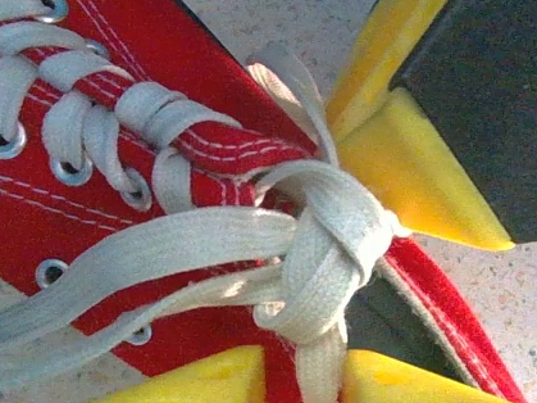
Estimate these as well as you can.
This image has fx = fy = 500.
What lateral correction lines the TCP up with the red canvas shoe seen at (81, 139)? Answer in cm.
left by 4.4

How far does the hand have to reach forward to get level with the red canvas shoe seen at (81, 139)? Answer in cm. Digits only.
2.4

